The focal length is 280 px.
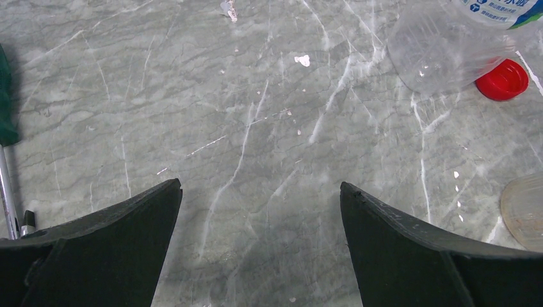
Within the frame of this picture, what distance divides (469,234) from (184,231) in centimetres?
17.9

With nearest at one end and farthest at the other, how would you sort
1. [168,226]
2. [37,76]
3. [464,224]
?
1. [168,226]
2. [464,224]
3. [37,76]

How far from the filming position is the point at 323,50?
0.715ft

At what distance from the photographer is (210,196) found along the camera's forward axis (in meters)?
0.17

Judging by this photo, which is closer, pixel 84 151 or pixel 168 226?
pixel 168 226

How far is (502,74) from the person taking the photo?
20.3 cm

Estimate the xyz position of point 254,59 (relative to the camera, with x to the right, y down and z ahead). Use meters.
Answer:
(-0.012, -0.073, 0.212)

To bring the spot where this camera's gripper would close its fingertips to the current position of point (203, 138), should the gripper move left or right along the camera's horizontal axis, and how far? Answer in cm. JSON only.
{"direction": "left", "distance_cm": 3.9}

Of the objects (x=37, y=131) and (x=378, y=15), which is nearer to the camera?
(x=37, y=131)

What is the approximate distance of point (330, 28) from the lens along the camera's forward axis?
0.23 m

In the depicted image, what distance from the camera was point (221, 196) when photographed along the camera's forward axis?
0.17 m

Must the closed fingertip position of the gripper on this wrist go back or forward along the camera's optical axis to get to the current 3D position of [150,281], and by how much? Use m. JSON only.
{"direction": "back", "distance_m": 0.035}

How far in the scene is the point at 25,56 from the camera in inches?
7.99

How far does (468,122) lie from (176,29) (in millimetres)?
234

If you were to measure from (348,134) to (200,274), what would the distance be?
13.1cm

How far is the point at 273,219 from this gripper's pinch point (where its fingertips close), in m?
0.03

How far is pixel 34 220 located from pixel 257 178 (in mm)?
136

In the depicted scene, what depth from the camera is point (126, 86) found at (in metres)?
0.20

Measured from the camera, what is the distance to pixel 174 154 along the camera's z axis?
182 mm

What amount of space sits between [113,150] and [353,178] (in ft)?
0.52

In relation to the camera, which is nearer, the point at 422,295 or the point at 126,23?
the point at 422,295

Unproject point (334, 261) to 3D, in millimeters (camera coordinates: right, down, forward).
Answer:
(38, 64, 164)

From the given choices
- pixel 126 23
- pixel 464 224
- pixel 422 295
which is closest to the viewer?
pixel 422 295

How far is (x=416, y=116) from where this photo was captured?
0.20 m

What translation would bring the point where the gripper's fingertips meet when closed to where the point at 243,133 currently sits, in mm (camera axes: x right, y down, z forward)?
(-13, -32, 41)

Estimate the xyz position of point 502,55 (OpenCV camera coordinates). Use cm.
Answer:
(14.4, -6.2, 16.9)

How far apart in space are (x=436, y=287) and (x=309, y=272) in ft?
0.34
